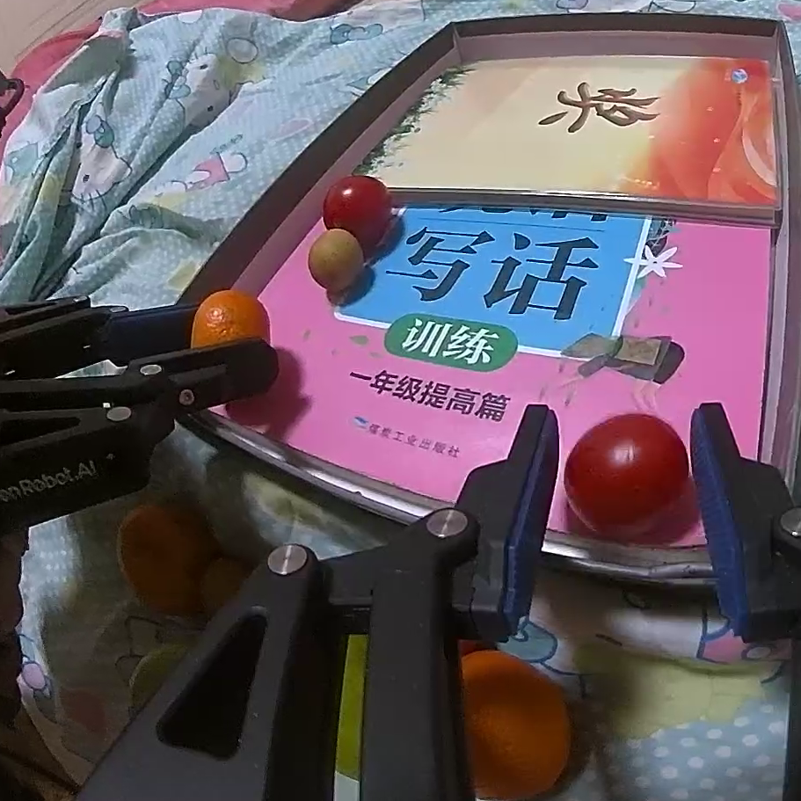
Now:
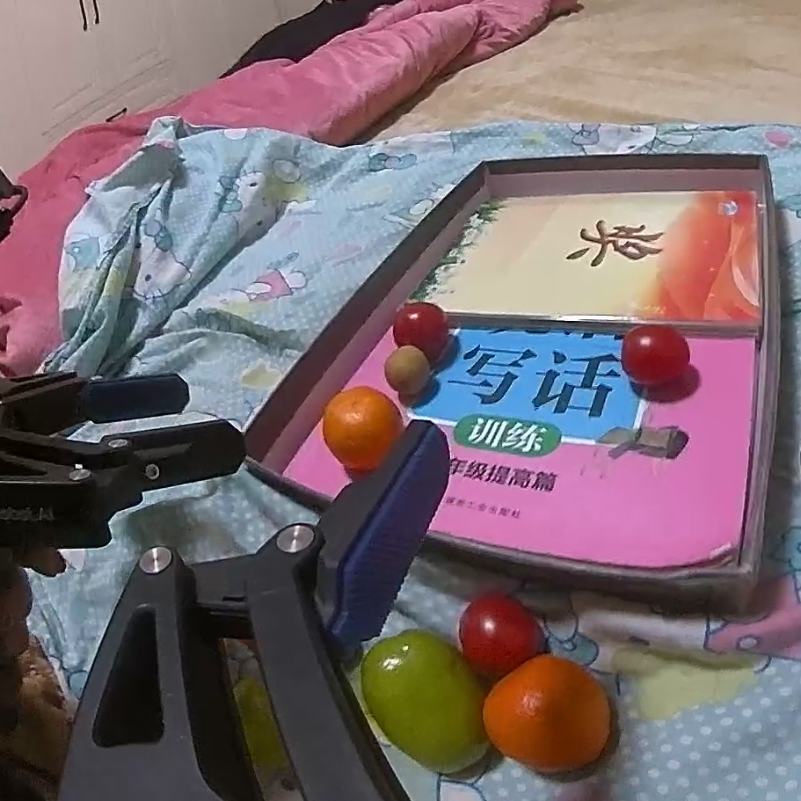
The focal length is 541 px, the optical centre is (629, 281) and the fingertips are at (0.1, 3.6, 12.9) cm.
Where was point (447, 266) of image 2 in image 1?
[398, 136]
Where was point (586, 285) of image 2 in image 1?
[561, 154]
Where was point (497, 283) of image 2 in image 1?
[453, 152]
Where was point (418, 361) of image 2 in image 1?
[348, 248]
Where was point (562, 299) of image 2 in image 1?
[531, 171]
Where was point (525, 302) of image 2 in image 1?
[485, 175]
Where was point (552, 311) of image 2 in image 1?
[517, 185]
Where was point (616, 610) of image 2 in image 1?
[581, 597]
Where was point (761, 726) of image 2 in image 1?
[769, 759]
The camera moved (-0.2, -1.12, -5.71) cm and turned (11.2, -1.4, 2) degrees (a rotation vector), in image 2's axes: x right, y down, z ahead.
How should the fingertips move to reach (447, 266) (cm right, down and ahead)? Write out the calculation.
Match in image 1: (398, 136)
Lens distortion: too large to triangulate
Estimated depth ≈ 33.7 cm
Right of the camera ≈ -11.8 cm
Down from the camera ≈ -0.9 cm
From the fingertips = (right, down, depth) - fingertips = (-11.8, -0.9, 33.7) - (0.1, 3.6, 12.9) = (-11.9, -4.5, 20.8) cm
Between the fingers? no
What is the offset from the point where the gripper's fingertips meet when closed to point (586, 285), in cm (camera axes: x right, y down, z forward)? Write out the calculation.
Match in image 1: (561, 154)
Lens distortion: too large to triangulate
Estimated depth ≈ 30.2 cm
Right of the camera = (x - centre x) · depth / focal length = (586 - 629) · 30.2 / 541 = -2.4 cm
Down from the camera = (y - centre y) · depth / focal length = (285 - 281) · 30.2 / 541 = 0.2 cm
From the fingertips = (right, down, depth) - fingertips = (-2.4, 0.2, 30.2) - (0.1, 3.6, 12.9) = (-2.5, -3.4, 17.3) cm
Between the fingers? no
